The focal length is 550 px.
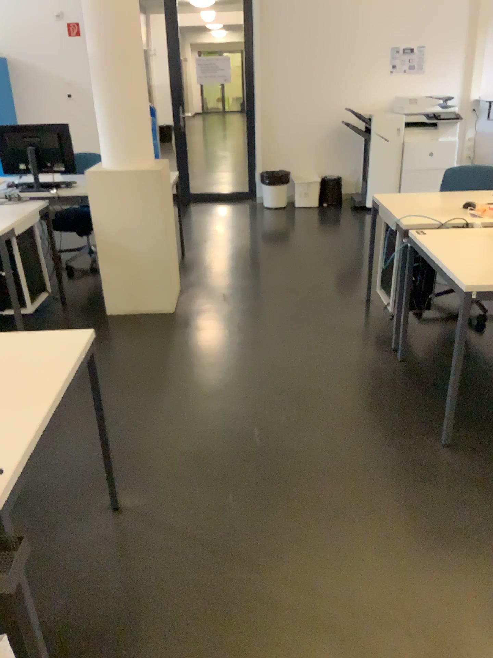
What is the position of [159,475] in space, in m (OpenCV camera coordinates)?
(-0.35, 0.62, 2.22)

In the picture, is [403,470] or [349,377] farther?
[349,377]

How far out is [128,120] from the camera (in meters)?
3.37

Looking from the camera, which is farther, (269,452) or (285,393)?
(285,393)

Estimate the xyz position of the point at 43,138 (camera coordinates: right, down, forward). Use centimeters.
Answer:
(-148, -134, 403)

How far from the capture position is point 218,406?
267 cm

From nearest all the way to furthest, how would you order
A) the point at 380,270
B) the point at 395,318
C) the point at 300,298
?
the point at 395,318, the point at 380,270, the point at 300,298

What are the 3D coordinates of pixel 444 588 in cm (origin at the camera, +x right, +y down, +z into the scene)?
(61, 82, 169)

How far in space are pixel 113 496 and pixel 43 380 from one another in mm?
819

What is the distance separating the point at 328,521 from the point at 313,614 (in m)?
0.38

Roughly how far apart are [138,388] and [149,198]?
130cm

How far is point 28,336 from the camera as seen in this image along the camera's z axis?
177 cm

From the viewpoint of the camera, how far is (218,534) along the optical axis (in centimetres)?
192

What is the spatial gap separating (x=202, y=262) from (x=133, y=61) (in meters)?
1.86

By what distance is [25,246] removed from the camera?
11.2 feet

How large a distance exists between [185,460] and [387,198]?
206 centimetres

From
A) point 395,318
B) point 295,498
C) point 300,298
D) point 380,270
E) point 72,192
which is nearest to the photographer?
point 295,498

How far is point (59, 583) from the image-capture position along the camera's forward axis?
175 centimetres

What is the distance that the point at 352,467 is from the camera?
2.22m

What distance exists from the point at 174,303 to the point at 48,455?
1.68 metres

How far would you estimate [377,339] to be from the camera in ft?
10.8

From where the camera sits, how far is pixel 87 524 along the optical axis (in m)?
1.98

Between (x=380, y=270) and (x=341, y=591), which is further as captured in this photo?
(x=380, y=270)
